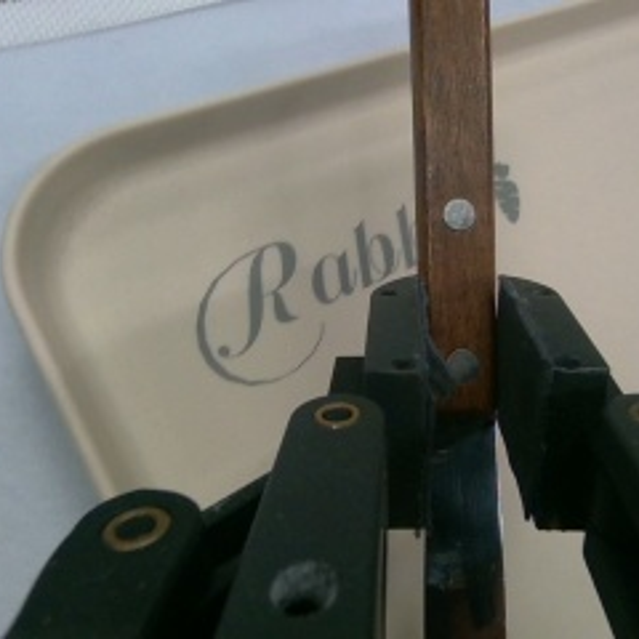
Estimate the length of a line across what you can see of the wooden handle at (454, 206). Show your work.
Real size ~ 1.2 cm
Edge pixels: (416, 208), (490, 206)
Size in the image = sqrt((490 - 416)**2 + (208 - 206)**2) = 74 px
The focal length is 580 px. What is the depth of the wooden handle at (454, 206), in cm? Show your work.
Depth = focal length * real size / size in the image = 580 * 1.2 / 74 = 9.4 cm
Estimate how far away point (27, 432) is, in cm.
11.7
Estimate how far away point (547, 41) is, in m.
0.196
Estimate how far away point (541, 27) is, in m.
0.193
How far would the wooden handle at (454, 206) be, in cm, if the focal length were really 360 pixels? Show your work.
Depth = focal length * real size / size in the image = 360 * 1.2 / 74 = 5.8 cm
